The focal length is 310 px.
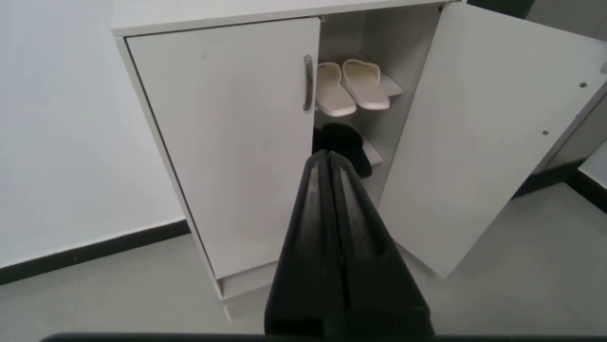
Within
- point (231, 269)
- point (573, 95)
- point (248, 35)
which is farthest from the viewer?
point (231, 269)

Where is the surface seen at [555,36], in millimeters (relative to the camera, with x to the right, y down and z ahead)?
(419, -226, 508)

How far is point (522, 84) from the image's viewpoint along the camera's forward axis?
0.572 meters

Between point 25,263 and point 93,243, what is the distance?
0.204 m

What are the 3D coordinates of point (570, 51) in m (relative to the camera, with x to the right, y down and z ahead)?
(0.443, -0.200, 0.507)

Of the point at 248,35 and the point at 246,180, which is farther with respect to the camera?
the point at 246,180

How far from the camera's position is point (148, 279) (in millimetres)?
1054

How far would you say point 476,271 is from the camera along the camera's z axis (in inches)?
44.43

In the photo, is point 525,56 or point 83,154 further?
point 83,154

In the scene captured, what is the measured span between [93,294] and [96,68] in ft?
2.441

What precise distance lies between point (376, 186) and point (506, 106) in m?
0.457

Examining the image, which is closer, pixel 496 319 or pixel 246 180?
pixel 246 180

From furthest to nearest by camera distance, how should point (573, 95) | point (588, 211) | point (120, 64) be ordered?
1. point (588, 211)
2. point (120, 64)
3. point (573, 95)

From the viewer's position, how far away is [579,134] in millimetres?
1132

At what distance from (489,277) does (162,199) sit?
3.885 feet

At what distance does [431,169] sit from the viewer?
80.0 centimetres

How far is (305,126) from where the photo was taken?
1.973ft

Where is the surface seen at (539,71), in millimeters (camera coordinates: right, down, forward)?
(422, -181, 547)

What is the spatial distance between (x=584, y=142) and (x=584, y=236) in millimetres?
386

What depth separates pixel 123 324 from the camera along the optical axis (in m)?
0.961

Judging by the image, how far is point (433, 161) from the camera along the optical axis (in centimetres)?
78.1

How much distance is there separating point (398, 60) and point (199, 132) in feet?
1.677

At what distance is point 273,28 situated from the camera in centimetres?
45.0
